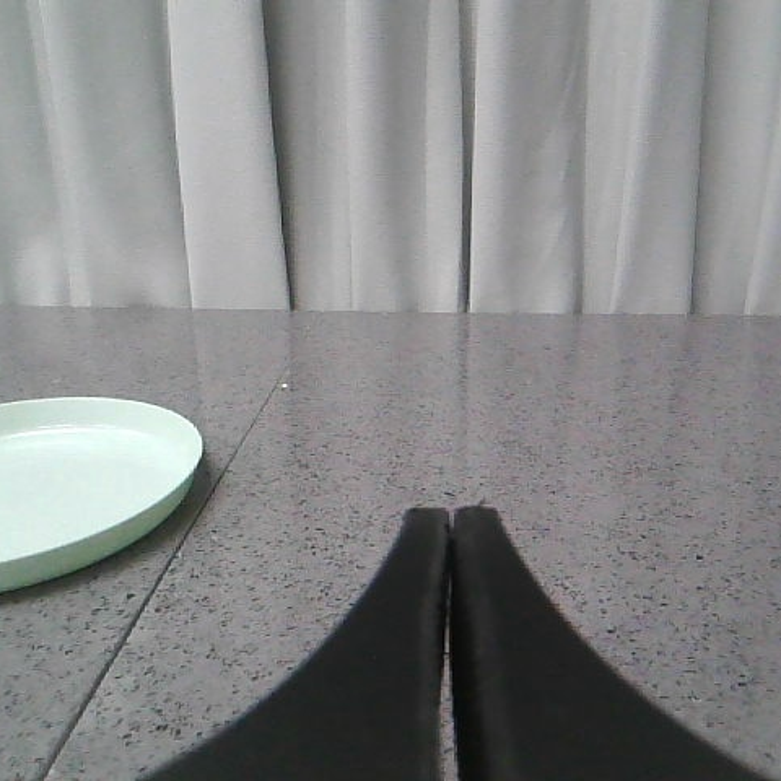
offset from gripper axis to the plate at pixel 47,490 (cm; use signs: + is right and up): (-20.6, -13.9)
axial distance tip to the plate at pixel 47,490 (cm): 26.4
